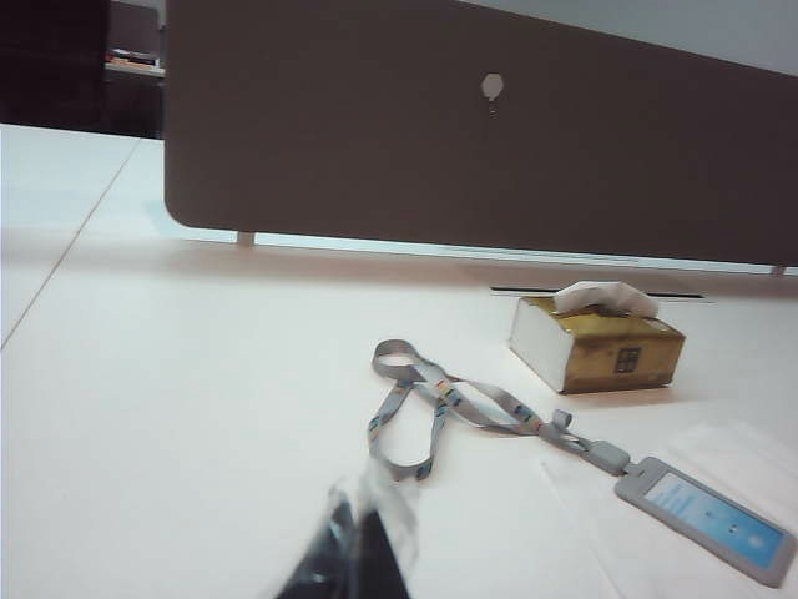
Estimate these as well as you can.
What about the card located at x=706, y=521, within 20cm of the jaw tips? Return JSON. -> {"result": false}
Is the lanyard located at x=437, y=406 rightward of where the gripper currently is? Return JSON. -> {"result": true}
What's the approach distance from the fingertips to the lanyard located at x=437, y=406, in centimeters? Return JSON. -> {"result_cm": 30.5}
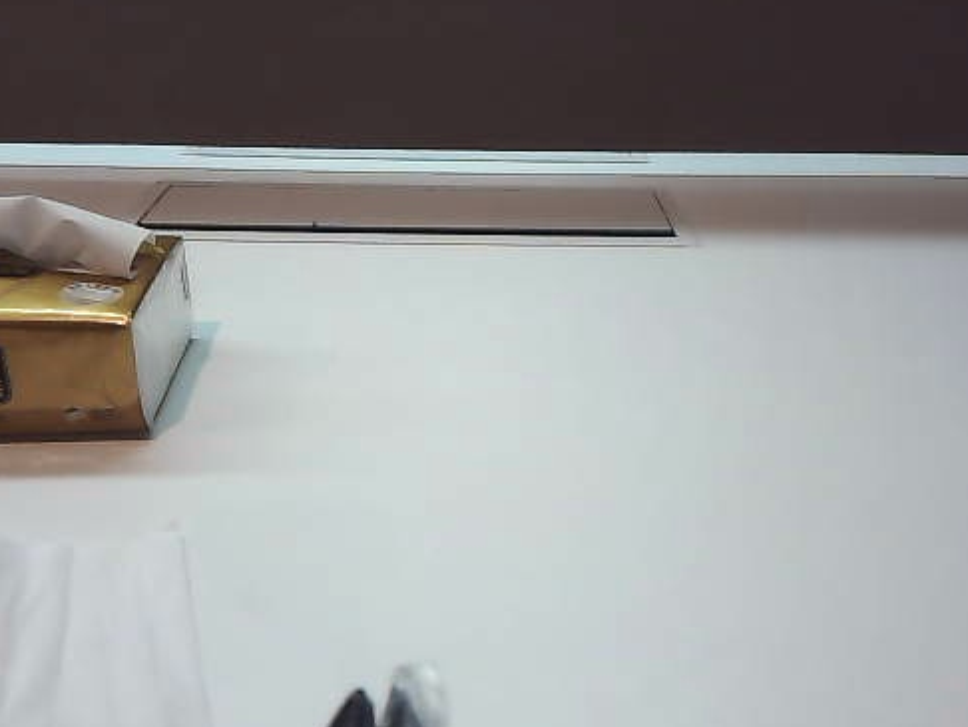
What about the tissue box located at x=0, y=343, within 10cm of the jaw tips? Return JSON. -> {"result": false}
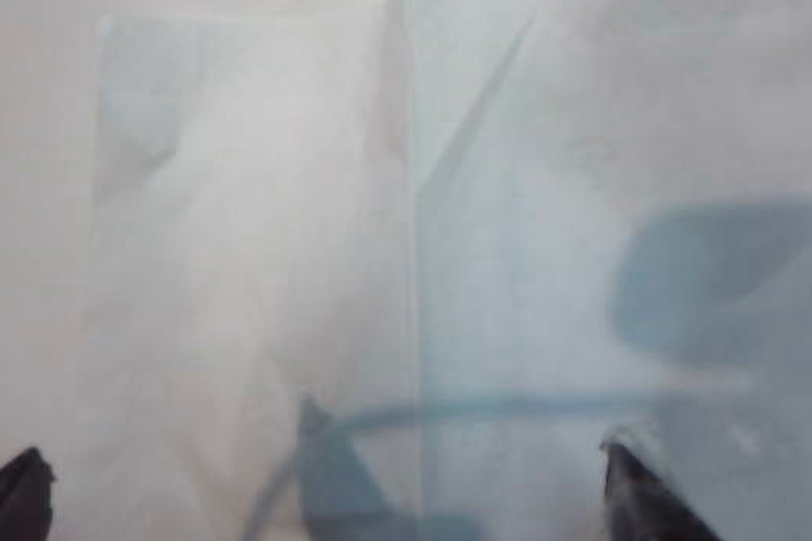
What about the ID card located at x=730, y=280, within 4.5cm of the jaw tips? Return JSON. -> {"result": false}
